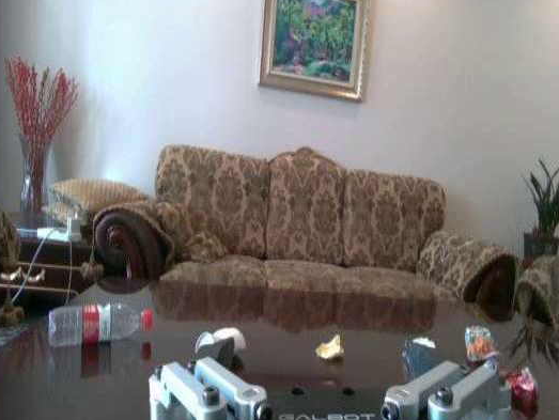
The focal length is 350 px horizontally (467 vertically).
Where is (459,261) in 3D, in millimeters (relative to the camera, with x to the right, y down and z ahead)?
(1064, 226, 1978)

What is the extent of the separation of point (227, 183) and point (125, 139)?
843 millimetres

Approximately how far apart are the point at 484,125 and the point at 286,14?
5.680ft

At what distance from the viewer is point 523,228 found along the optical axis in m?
2.822

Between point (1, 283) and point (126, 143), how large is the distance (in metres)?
1.076

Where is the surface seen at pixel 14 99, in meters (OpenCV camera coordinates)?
(-1.673, -0.519, 2.308)

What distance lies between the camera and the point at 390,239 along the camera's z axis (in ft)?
7.805

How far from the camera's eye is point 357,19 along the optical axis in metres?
2.659

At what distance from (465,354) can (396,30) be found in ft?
7.481

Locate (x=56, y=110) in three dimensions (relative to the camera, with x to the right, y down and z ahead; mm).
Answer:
(-1502, -500, 2442)

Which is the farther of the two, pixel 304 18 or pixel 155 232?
pixel 304 18

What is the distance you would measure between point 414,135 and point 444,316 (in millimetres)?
1749

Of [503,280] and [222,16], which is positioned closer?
[503,280]

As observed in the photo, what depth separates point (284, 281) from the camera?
70.57 inches

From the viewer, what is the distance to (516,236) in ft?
9.252

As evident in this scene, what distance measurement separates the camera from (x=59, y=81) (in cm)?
246.9

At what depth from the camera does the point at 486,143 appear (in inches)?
109.64

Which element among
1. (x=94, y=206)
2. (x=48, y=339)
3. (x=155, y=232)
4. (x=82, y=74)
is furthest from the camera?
(x=82, y=74)

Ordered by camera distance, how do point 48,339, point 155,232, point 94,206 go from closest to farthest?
point 48,339 → point 155,232 → point 94,206

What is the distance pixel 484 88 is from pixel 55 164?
3.318 m

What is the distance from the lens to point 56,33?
2.534 m

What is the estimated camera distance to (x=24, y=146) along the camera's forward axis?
232.7 centimetres
